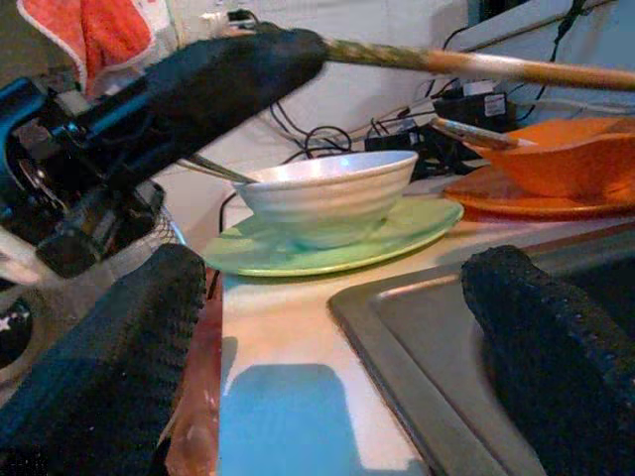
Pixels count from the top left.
The point at x=307, y=47 sits 4.8 inches from the camera.
As the crow flies, the point at x=381, y=438 to the point at x=193, y=150 is 4.6 inches.
Checking the point at x=381, y=438 against the point at x=469, y=171, the one with less depth is the point at x=381, y=438.
